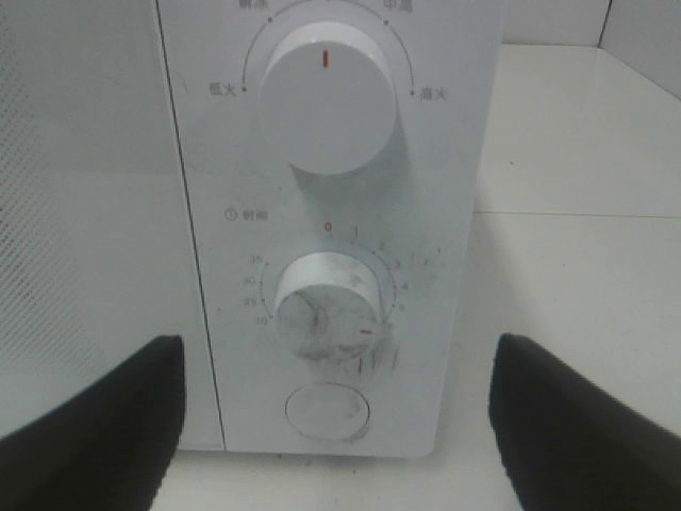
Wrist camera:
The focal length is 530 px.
Say how far the power knob at (331,106) is from pixel (582,266). I need it in inches. Leave out the unit.
12.7
Say how far the round button at (328,411) is from pixel (543,320). I need it in inches. Leave out the unit.
7.2
Say how far pixel (586,466) is from pixel (70,391). I need it in inches. Leave out the unit.
8.3
Say how far pixel (603,402) is from pixel (388,246). I need it in inches. Leave out the unit.
3.9
